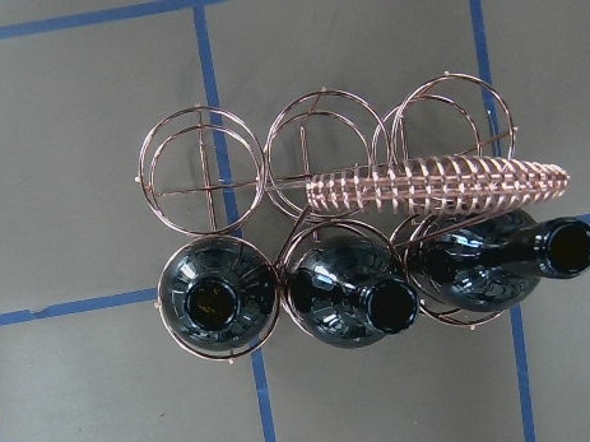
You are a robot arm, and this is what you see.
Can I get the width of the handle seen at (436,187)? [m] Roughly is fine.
about 0.02m

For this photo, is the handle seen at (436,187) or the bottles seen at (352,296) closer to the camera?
the handle

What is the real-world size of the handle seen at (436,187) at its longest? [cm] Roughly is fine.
about 9cm

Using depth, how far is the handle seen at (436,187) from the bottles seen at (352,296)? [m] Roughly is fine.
about 0.12m

